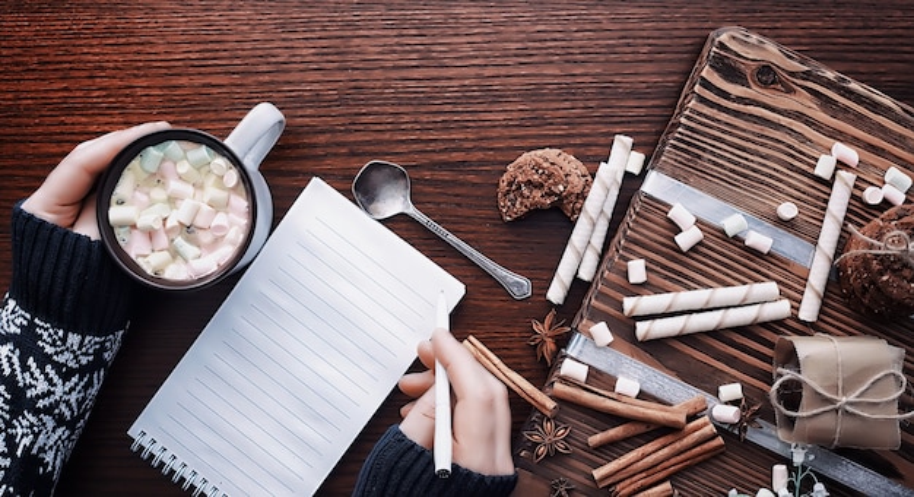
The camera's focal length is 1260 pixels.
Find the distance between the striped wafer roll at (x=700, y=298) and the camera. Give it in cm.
90.6
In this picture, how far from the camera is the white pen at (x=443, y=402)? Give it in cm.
84.8
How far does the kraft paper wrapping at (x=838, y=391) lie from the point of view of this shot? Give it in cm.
86.7
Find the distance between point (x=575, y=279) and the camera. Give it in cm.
93.5
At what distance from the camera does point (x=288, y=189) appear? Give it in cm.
94.3
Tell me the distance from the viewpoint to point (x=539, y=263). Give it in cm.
93.4
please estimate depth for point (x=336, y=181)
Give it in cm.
94.1
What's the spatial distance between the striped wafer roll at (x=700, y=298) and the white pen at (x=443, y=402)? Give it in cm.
20.4
